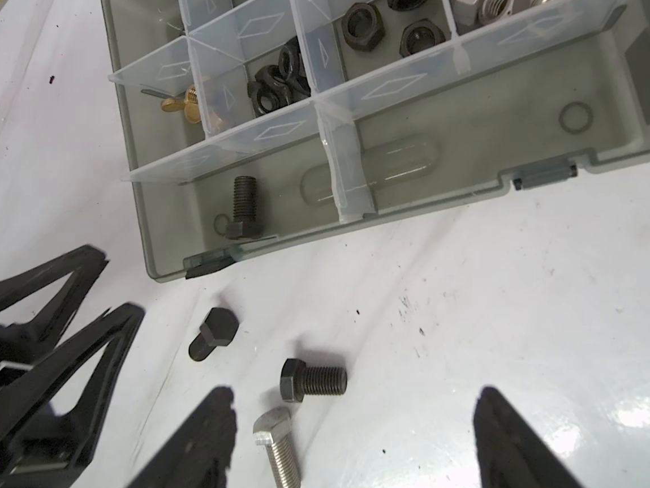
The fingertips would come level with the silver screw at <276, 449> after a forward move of 94 millimetres.
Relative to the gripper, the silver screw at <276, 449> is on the left.
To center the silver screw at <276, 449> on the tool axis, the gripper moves 52 millimetres left and 167 millimetres down.
